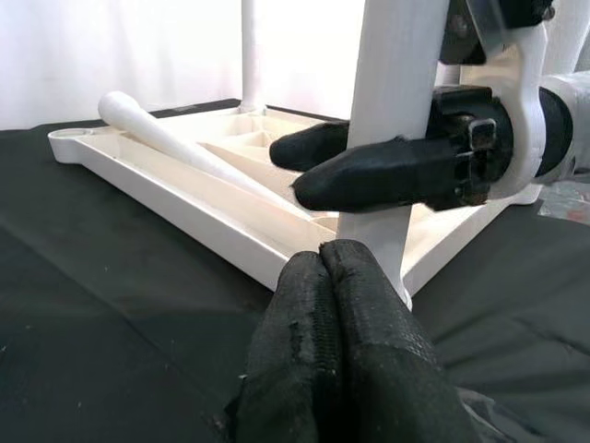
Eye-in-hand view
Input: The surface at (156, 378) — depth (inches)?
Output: 8.7
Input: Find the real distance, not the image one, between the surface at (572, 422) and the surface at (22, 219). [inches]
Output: 18.6
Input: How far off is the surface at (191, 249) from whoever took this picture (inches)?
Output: 13.3
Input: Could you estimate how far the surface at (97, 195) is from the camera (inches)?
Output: 16.7
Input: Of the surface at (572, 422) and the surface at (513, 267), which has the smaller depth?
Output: surface at (572, 422)
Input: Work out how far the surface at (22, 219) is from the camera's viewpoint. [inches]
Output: 14.8
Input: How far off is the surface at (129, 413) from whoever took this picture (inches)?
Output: 7.9
